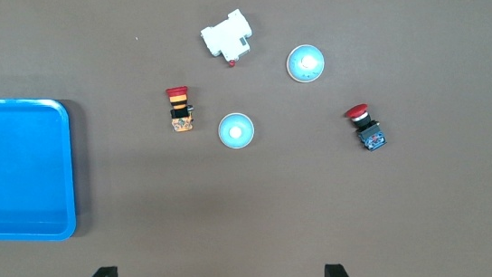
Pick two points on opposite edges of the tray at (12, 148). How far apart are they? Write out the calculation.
Physical size ≈ 26.3 cm
Opposite edges: (14, 100), (14, 239)
Apparent size = 239 - 100 = 139 px
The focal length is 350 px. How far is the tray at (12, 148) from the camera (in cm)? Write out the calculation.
Depth = focal length × physical size / apparent size = 350 × 26.3 / 139 = 66.2 cm
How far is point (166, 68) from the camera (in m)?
0.63
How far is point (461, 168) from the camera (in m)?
0.63
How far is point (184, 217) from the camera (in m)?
0.67
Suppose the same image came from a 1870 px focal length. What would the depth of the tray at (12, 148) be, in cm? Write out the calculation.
Depth = focal length × physical size / apparent size = 1870 × 26.3 / 139 = 353.8 cm
